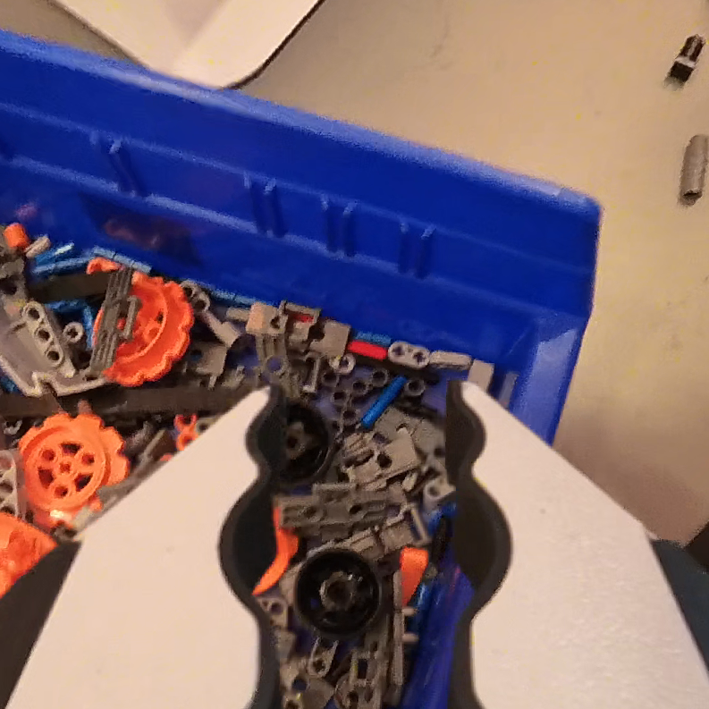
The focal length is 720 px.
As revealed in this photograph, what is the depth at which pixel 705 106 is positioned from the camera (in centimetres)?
30.4

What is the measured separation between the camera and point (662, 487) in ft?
0.847

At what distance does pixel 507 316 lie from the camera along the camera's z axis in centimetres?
23.5

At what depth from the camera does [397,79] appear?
31.4cm

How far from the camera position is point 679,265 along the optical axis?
0.933 feet

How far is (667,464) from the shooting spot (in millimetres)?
261

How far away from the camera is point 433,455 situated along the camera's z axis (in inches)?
10.07
